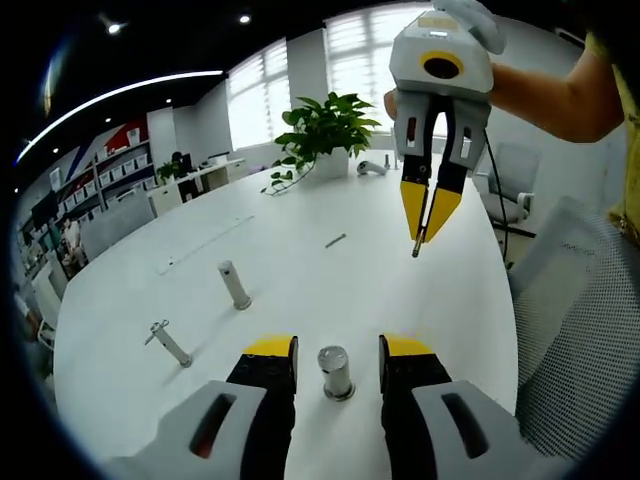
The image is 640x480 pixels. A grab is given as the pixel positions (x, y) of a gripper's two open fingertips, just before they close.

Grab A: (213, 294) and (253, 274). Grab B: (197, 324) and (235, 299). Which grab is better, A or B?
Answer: A

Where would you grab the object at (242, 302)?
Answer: [[219, 285], [247, 284]]

